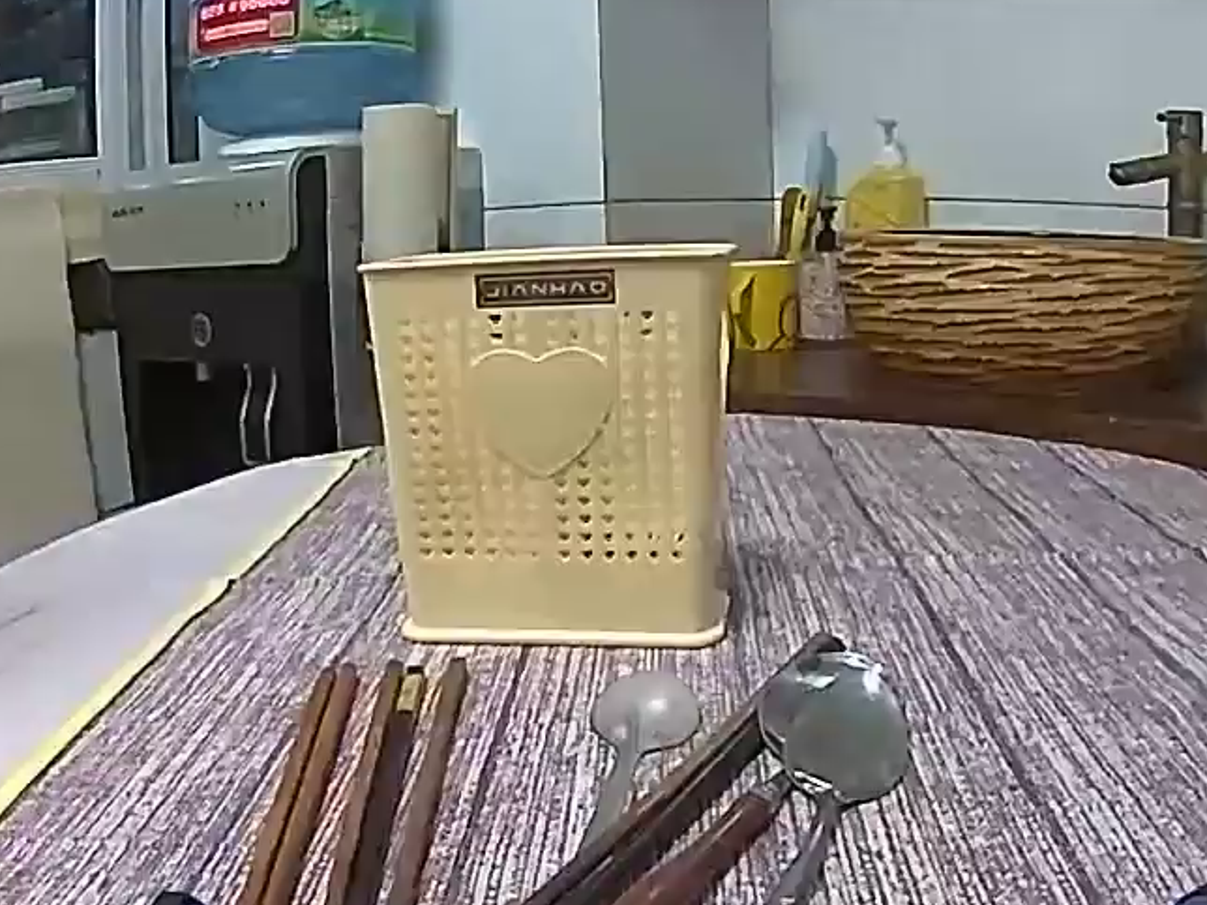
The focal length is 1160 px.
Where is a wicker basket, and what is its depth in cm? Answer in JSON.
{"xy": [934, 302], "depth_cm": 98.1}
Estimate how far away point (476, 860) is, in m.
0.306
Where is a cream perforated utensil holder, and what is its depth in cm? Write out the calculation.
Location: (550, 386)
Opposite edges: (387, 445), (722, 445)
Apparent size = 722 − 387 = 335 px
Physical size ≈ 13.1 cm
Distance from the camera = focal length × physical size ÷ apparent size = 1160 × 13.1 ÷ 335 = 45.4 cm
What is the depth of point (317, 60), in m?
1.024
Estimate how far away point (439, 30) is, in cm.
116.5
